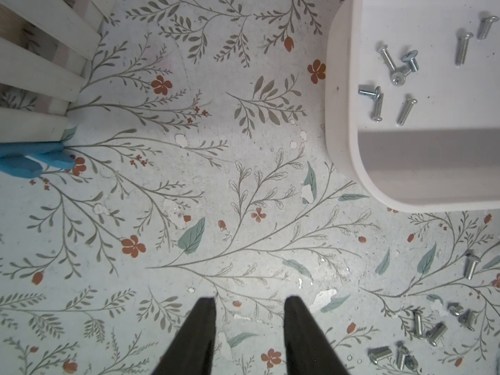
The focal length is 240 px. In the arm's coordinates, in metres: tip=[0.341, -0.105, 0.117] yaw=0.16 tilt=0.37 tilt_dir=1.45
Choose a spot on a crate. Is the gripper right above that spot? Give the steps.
Crate: pixel (4, 56)
Going straight down, the gripper lands at: (242, 220)
Offset right in the image ≈ -0.116 m
Offset up in the image ≈ 0.101 m
Image right, in the arm's axes = (cos(yaw), sin(yaw)) = (cos(0.16), sin(0.16)) = (0.987, 0.159)
Image up, in the arm's axes = (-sin(yaw), cos(yaw)) = (-0.159, 0.987)
Move = offset right · image right + offset up · image up = -0.116 · (0.987, 0.159) + 0.101 · (-0.159, 0.987) = (-0.131, 0.081) m
New position = tip + move = (0.341, -0.105) + (-0.131, 0.081) = (0.210, -0.024) m
Length of the move = √((-0.131)² + 0.081²) = 0.154 m
Lined up (within 0.02 m)? 0.154 ≥ 0.02, so no
